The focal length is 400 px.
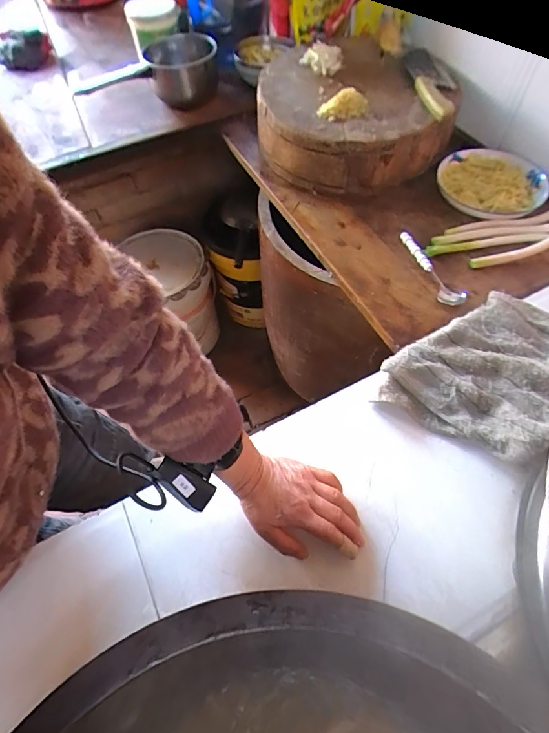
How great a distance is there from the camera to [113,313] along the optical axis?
0.918 feet

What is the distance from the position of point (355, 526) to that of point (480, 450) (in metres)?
0.181

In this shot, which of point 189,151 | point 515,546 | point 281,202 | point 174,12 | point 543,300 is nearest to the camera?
point 515,546

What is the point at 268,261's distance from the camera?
0.758 metres

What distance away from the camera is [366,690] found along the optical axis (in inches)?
17.28

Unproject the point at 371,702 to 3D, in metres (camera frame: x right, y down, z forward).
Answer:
(0.106, 0.369, 0.434)

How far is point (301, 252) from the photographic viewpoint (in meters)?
0.695

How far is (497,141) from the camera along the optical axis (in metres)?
0.817

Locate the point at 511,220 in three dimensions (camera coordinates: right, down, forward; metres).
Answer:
(0.396, -0.243, 0.660)

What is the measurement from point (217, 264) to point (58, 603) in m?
0.918

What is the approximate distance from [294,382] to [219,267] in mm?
410

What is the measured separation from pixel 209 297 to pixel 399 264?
702 millimetres

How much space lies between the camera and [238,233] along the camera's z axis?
1082 mm

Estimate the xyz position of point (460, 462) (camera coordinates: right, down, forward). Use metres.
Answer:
(0.223, 0.115, 0.475)

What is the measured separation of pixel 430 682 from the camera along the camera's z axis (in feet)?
1.355

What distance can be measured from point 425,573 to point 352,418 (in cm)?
18.6

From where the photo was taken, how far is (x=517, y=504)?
1.454ft

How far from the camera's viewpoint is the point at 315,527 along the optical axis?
412mm

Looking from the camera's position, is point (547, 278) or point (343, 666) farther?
point (547, 278)

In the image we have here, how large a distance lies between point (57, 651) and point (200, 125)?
42.68 inches

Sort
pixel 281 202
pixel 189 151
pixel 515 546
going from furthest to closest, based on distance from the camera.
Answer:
pixel 189 151
pixel 281 202
pixel 515 546

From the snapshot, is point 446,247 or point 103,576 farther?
point 446,247

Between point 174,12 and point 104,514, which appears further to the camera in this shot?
point 174,12
